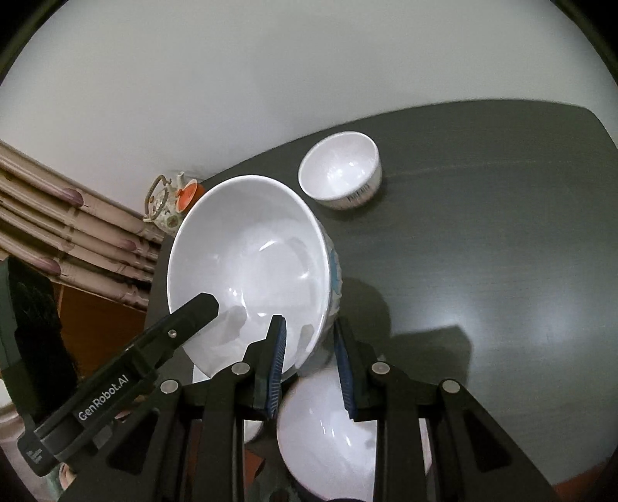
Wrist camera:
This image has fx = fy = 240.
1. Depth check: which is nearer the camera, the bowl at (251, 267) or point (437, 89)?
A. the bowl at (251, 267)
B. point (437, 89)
A.
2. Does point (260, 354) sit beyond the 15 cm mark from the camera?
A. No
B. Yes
A.
